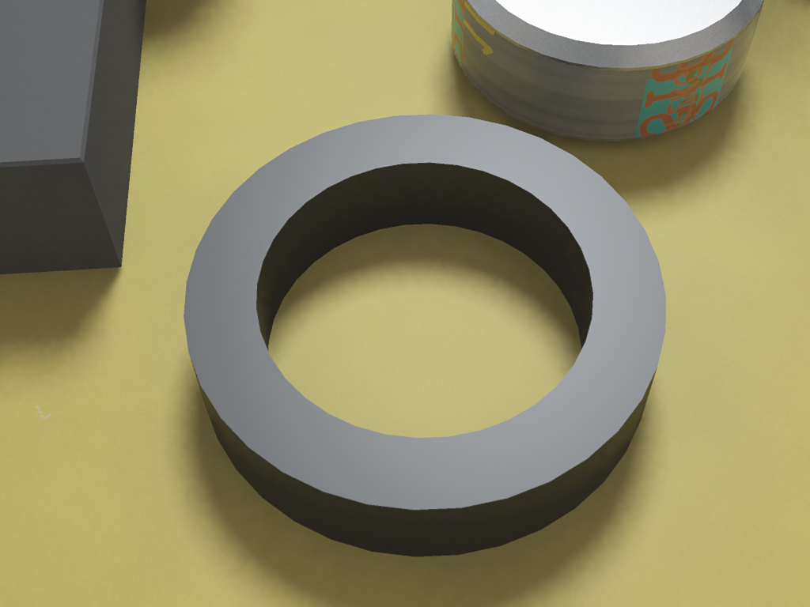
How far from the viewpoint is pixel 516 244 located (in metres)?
0.299

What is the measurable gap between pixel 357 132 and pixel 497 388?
73 mm

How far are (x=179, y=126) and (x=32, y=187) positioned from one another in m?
0.065

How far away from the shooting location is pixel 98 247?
11.44 inches

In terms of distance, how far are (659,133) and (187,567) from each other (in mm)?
167

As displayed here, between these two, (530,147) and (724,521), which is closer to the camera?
(724,521)

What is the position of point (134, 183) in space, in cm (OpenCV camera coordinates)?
(-7.3, -3.2, 31.5)

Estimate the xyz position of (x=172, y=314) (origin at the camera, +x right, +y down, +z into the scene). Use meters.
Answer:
(-0.058, 0.003, 0.290)

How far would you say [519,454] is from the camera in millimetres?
240

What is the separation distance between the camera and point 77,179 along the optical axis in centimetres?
27.0

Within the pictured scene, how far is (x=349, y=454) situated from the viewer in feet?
0.788

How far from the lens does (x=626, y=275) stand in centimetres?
26.5

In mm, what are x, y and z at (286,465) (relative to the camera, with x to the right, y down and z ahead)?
(-24, 33, 239)

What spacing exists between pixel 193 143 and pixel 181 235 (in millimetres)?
32

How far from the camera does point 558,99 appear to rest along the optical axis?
306mm

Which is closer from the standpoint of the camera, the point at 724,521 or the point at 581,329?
the point at 724,521

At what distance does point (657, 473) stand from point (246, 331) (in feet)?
0.320

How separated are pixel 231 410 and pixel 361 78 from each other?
12.7cm

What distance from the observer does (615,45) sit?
11.51 inches

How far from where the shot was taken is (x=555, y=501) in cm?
24.7

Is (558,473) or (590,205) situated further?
(590,205)
